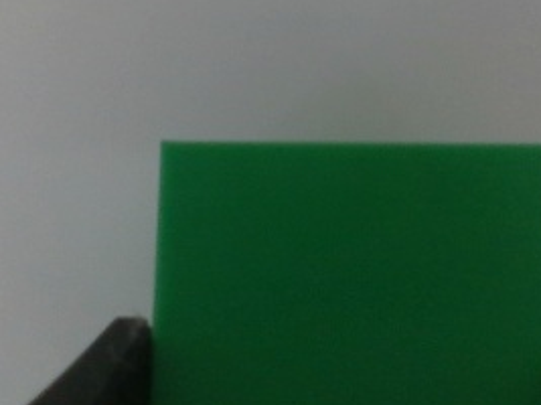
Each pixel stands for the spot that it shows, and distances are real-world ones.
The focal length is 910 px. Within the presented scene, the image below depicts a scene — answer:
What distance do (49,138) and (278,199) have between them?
6.8 centimetres

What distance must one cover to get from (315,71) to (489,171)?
6.2cm

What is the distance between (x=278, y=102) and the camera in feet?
0.573

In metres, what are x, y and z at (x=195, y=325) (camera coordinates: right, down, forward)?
(-0.009, 0.015, 0.117)

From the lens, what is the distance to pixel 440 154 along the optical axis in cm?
12.2

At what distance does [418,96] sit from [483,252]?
6.3 cm

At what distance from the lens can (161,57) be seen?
0.176m

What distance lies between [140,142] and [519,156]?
0.254 ft

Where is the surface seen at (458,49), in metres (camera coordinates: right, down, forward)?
(0.037, -0.030, 0.177)

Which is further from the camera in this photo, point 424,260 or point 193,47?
point 193,47

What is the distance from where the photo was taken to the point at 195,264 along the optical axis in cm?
11.9

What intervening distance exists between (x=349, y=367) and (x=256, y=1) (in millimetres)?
88

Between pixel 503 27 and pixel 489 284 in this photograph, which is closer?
pixel 489 284

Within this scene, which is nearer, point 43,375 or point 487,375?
point 487,375

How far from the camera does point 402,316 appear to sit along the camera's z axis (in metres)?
0.117

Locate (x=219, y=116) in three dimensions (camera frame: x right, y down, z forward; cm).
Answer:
(-1.0, -1.6, 17.4)

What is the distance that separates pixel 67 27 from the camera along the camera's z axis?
17.7 centimetres

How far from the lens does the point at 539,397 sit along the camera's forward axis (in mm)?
114

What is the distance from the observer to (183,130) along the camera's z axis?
173 millimetres

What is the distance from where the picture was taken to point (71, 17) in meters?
0.178

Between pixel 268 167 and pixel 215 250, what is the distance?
0.043ft
